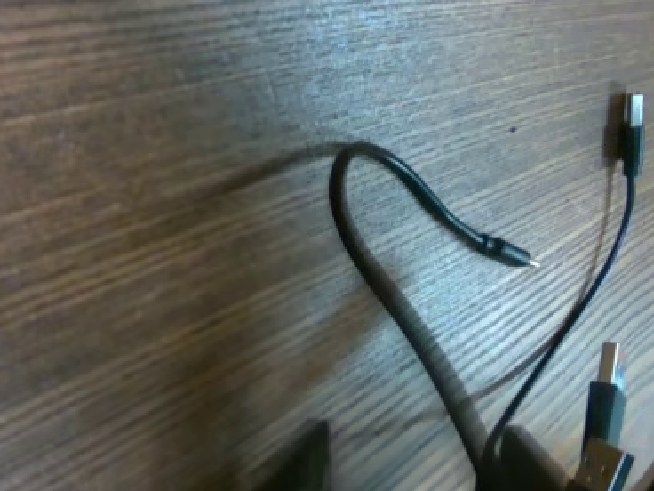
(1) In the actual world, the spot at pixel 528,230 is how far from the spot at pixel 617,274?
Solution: Around 8.4 cm, point to point.
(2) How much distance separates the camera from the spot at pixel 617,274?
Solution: Roughly 25.1 cm from the viewpoint.
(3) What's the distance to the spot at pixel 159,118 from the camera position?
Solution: 11.7 cm.
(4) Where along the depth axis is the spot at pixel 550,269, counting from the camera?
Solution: Somewhere near 21.4 cm.
